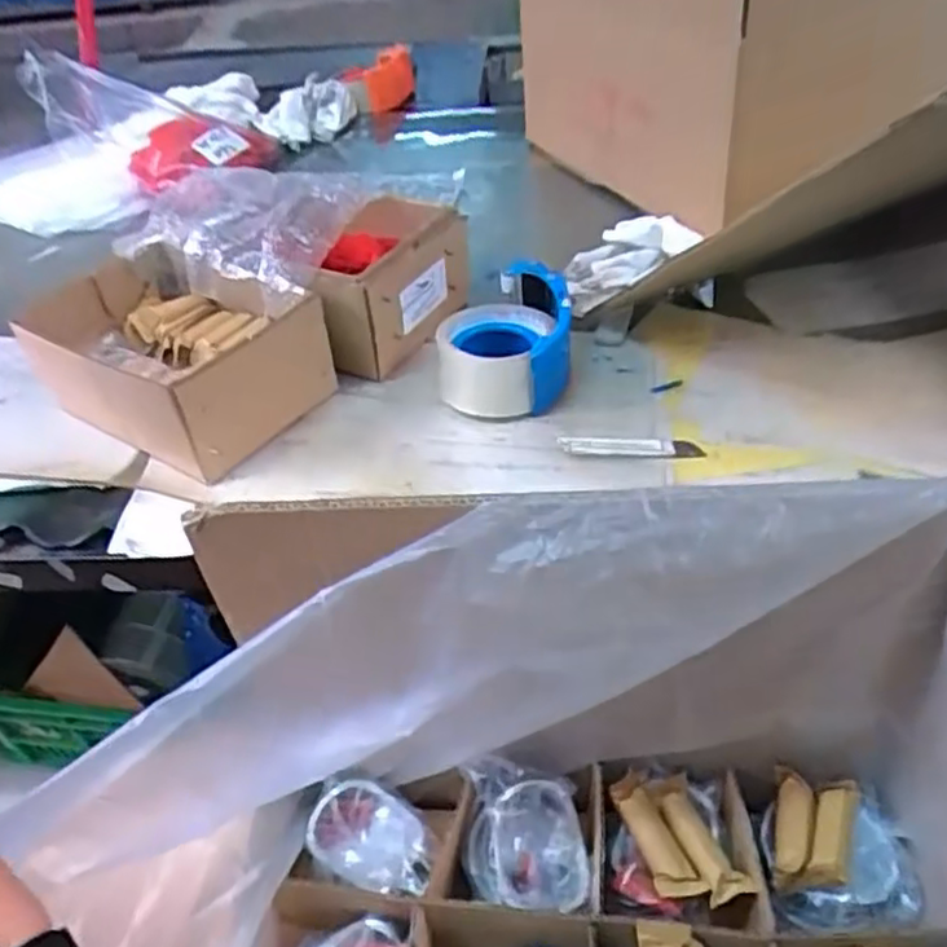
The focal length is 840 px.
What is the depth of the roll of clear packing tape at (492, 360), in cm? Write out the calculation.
Opposite edges: (436, 330), (552, 330)
True size ≈ 9.3 cm
Apparent size = 552 − 436 = 116 px
Depth = focal length × true size / apparent size = 840 × 9.3 / 116 = 67.3 cm
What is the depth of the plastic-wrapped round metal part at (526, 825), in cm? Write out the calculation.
Opposite edges: (516, 764), (517, 908)
True size ≈ 8.7 cm
Apparent size = √((517 − 516)² + (908 − 764)²) = 144 px
Depth = focal length × true size / apparent size = 840 × 8.7 / 144 = 50.7 cm
